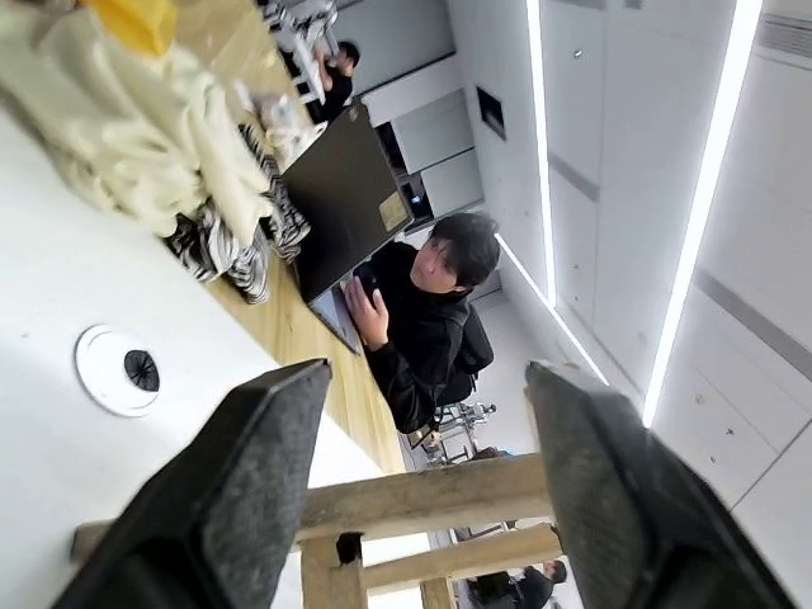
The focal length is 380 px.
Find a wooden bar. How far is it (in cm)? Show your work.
Location: (489, 491)
Opposite edges: (417, 472), (425, 531)
Apparent span = √((425 − 417)² + (531 − 472)²) = 60 px
Physical span ≈ 1.9 cm
Distance from the camera = focal length × physical span ÷ apparent span = 380 × 1.9 ÷ 60 = 12.0 cm
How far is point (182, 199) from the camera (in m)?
0.325
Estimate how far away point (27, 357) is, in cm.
19.1
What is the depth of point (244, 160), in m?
0.367
